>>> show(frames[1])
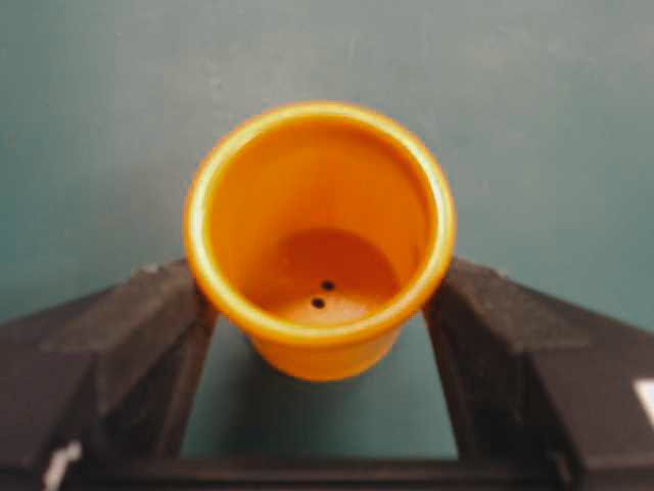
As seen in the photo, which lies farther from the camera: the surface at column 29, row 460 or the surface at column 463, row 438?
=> My answer is the surface at column 463, row 438.
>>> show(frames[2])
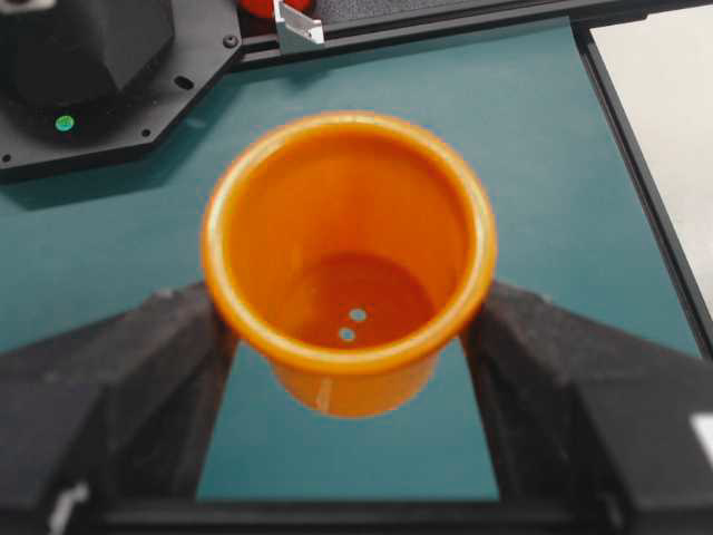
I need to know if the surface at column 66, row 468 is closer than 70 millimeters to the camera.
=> No
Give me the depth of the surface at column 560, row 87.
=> 440 millimeters, roughly.
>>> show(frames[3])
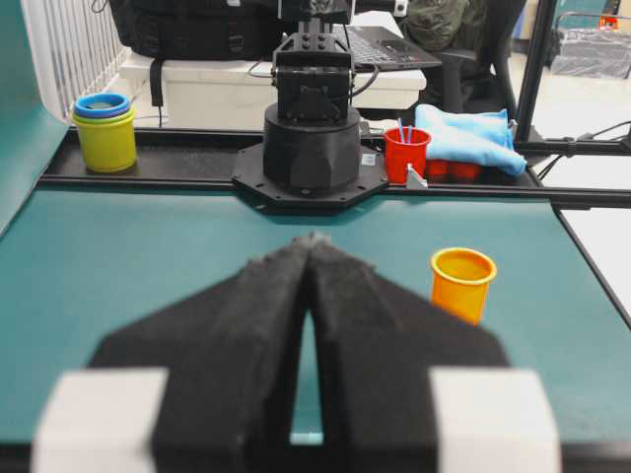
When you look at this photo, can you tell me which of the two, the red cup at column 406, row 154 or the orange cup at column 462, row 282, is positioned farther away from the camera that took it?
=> The red cup is more distant.
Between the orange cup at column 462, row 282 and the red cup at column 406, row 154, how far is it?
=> The distance is about 293 millimeters.
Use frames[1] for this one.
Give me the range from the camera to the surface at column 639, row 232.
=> I'd say 222 millimeters.
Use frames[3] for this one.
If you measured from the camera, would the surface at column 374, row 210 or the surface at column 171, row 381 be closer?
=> Going with the surface at column 171, row 381.
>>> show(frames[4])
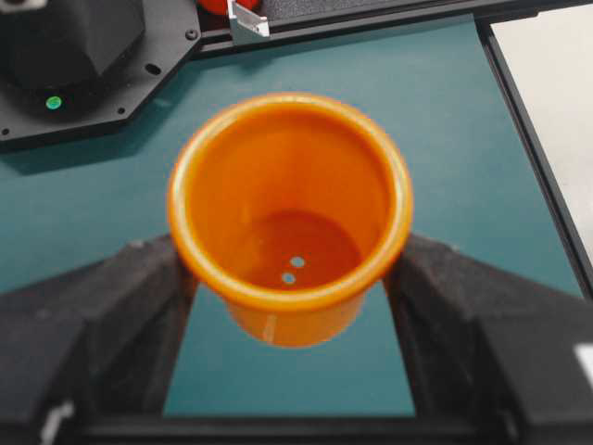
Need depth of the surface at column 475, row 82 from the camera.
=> The camera is 437 millimeters from the surface at column 475, row 82.
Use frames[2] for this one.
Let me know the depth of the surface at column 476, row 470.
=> About 352 millimeters.
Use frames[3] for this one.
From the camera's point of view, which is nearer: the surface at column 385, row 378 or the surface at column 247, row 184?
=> Closer: the surface at column 385, row 378
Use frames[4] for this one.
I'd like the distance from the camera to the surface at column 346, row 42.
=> Looks like 454 millimeters.
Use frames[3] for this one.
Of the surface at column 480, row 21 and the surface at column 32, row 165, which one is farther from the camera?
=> I'd go with the surface at column 480, row 21.
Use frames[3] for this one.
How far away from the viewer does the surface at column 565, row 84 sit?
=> 3725 millimeters from the camera.
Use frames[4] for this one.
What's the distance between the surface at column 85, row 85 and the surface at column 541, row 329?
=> Around 390 millimeters.
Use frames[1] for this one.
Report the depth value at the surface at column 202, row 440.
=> About 189 millimeters.
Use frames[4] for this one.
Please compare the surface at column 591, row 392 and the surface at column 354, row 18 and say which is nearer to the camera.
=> It looks like the surface at column 591, row 392 is nearer.
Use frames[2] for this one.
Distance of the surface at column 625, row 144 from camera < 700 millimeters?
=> Yes
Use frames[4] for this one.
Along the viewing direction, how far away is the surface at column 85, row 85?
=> The depth is 418 millimeters.
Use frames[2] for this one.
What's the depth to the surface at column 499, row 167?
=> Looks like 420 millimeters.
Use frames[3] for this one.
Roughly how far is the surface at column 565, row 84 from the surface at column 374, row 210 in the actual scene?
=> About 3386 millimeters, straight-line.
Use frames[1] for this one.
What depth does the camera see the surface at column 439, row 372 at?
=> Maybe 150 millimeters.
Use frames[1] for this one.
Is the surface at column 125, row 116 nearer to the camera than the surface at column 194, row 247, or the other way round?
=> That's the surface at column 194, row 247.
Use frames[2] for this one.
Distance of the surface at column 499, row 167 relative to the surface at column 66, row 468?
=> It comes to 364 millimeters.
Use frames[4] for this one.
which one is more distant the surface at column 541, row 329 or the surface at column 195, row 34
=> The surface at column 195, row 34 is more distant.
